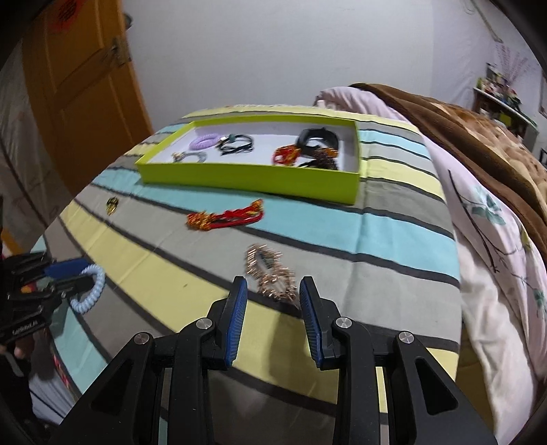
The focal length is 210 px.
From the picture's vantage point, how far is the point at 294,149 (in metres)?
0.249

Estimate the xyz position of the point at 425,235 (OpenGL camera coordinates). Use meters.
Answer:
(0.132, -0.010, -0.148)

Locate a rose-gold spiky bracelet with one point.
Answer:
(270, 271)

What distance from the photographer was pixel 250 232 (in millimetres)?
176

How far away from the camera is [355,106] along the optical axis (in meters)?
0.516

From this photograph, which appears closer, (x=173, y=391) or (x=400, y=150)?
(x=173, y=391)

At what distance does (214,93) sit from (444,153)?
1.279 metres

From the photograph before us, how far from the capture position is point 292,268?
14.8 cm

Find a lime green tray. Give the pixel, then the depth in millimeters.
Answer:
(249, 176), 199 millimeters

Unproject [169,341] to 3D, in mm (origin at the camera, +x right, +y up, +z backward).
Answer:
(-43, -48, -68)

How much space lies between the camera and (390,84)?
43.96 inches

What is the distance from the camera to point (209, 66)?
990 mm

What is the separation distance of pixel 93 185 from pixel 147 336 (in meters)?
0.412

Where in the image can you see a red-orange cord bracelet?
(225, 216)

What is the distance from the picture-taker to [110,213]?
224 mm

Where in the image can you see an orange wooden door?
(78, 85)

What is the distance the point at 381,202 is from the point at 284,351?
0.153m

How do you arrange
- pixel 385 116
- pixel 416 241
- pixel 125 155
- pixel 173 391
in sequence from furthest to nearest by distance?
pixel 385 116, pixel 125 155, pixel 416 241, pixel 173 391

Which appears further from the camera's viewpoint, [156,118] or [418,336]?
[156,118]

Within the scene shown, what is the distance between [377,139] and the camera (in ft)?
0.903

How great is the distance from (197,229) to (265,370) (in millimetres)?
134
